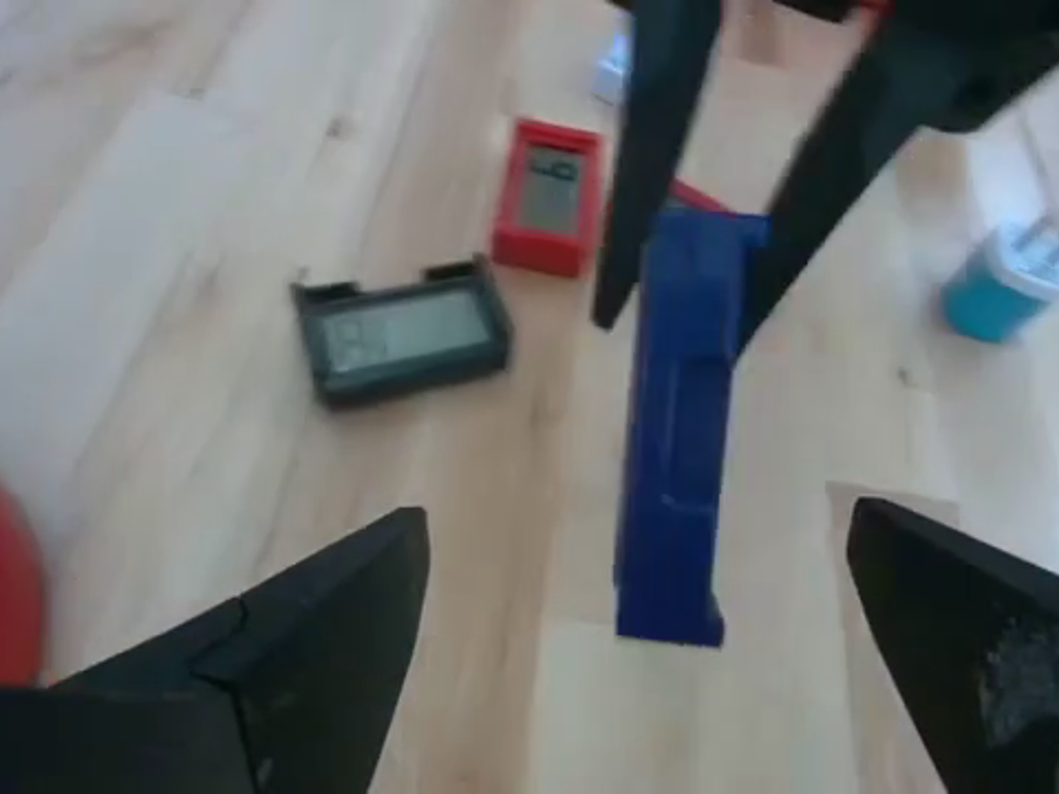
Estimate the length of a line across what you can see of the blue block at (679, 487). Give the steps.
Actual size ≈ 6.2 cm
Endpoints: (663, 641), (708, 213)
Apparent size = √((708 − 663)² + (641 − 213)²) = 430 px
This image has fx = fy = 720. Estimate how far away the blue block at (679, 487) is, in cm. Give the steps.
Distance from the camera = focal length × actual size ÷ apparent size = 720 × 6.2 ÷ 430 = 10.4 cm
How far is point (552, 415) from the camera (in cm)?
22.7
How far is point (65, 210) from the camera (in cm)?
23.4
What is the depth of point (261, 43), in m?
0.293
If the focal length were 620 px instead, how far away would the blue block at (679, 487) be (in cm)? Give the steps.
Distance from the camera = focal length × actual size ÷ apparent size = 620 × 6.2 ÷ 430 = 8.9 cm
